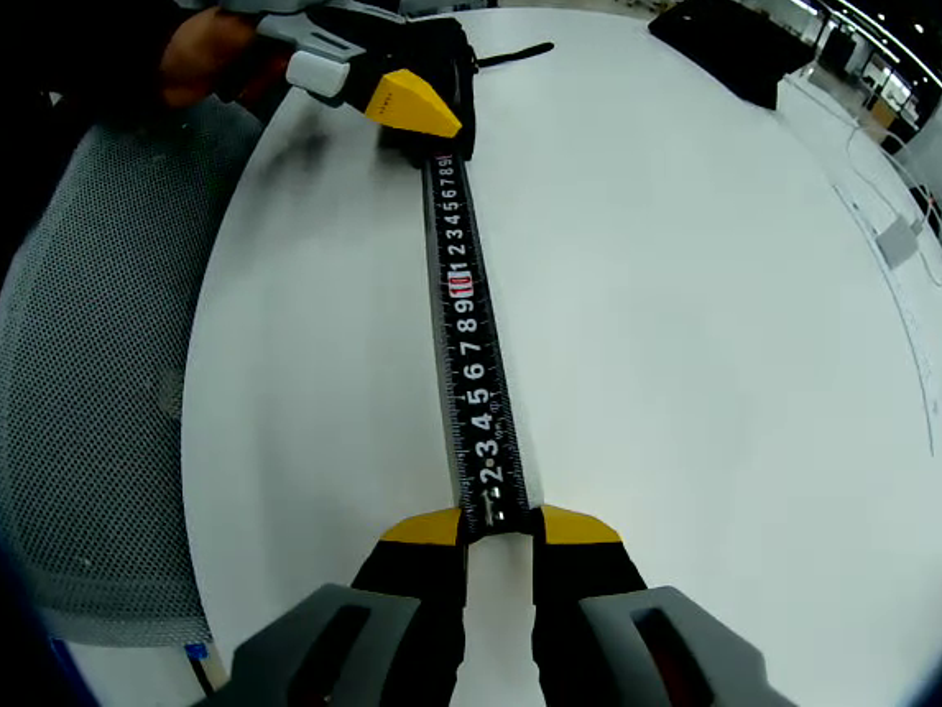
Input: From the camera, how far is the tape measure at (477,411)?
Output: 119 mm
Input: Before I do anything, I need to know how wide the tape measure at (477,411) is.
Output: 23 mm
